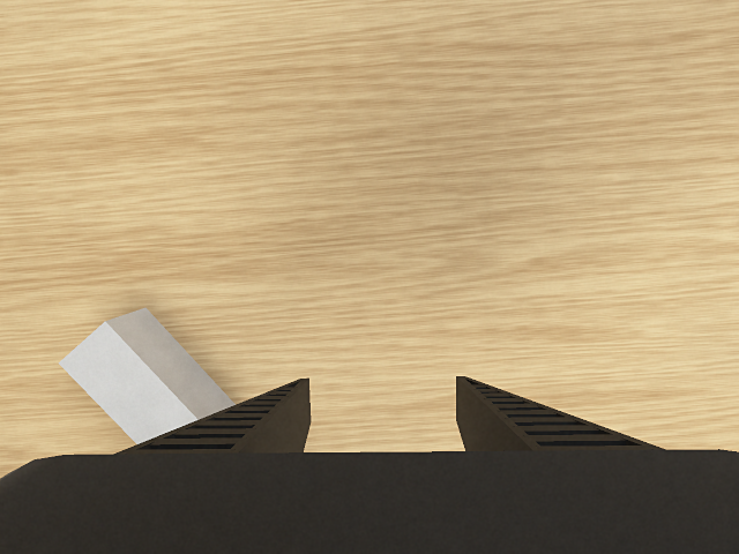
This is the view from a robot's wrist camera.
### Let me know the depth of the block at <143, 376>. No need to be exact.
17cm.

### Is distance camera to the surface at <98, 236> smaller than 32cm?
Yes.

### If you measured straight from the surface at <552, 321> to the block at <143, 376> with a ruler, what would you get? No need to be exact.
21cm.

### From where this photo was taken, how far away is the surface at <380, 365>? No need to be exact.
20cm.

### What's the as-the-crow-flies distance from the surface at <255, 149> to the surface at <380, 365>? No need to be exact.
13cm.

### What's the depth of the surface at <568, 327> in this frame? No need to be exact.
20cm.

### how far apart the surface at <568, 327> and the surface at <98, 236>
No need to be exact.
25cm.

